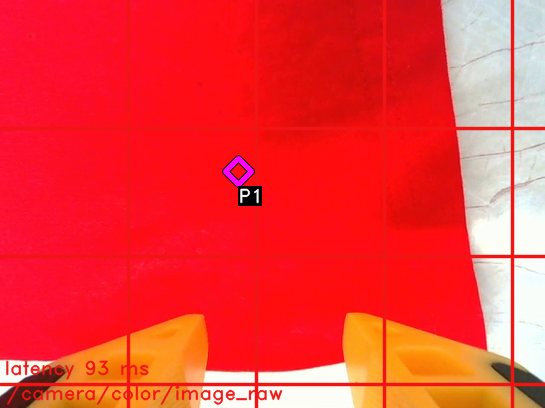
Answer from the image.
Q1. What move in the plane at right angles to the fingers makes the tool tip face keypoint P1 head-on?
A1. left by 0.5 inches, up by 1.3 inches

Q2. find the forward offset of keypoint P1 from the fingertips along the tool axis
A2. 1.6 inches

